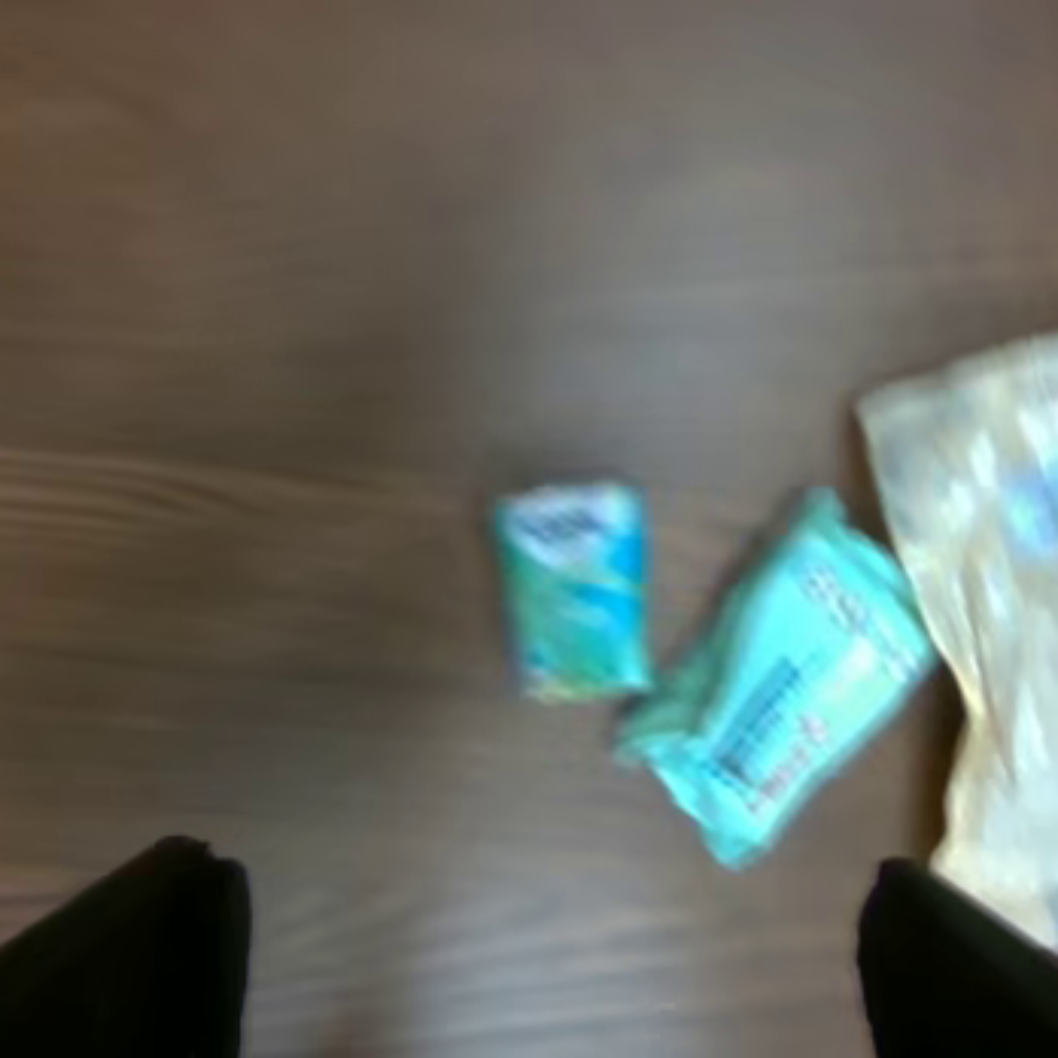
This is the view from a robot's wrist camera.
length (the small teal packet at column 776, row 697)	0.118 m
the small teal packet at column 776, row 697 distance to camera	0.356 m
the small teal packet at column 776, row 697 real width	0.071 m
